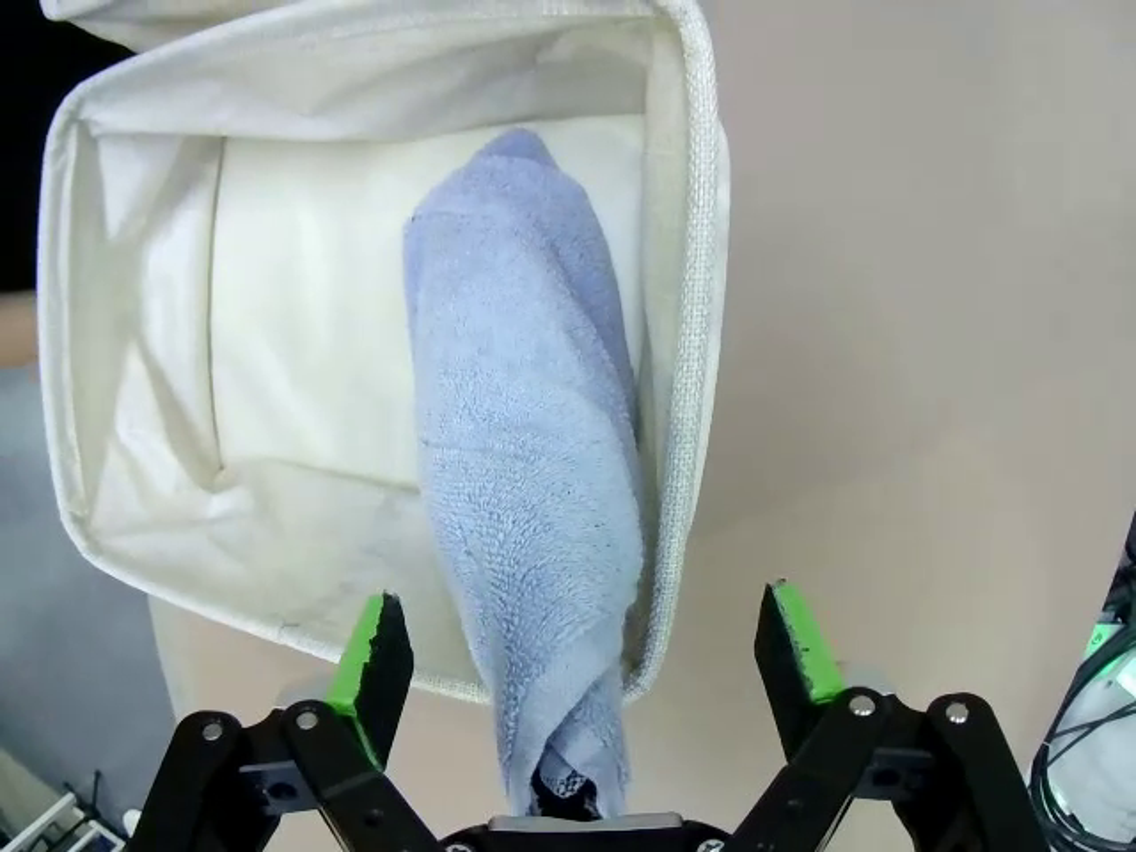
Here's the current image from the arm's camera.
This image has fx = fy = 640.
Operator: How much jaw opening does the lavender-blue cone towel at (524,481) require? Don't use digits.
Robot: Six centimetres
